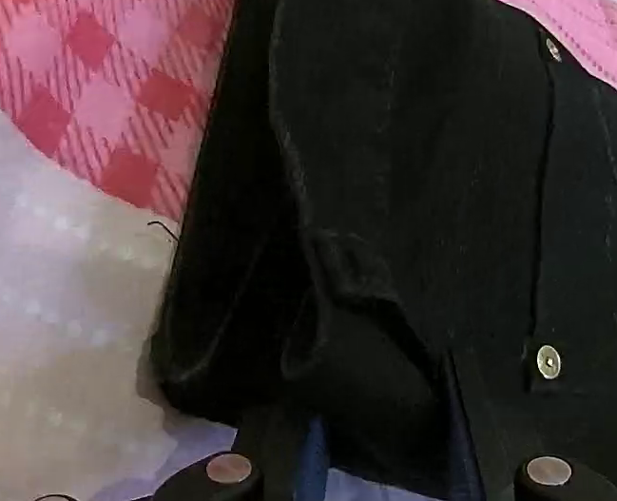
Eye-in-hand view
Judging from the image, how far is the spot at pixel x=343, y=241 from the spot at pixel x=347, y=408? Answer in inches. 1.3 in
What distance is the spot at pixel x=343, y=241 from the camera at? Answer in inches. 4.5 in
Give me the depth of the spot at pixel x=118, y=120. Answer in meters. 0.137 m
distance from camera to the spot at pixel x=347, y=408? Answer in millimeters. 101 mm
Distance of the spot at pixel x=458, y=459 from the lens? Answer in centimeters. 8.7 cm
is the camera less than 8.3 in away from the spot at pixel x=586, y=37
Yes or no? No
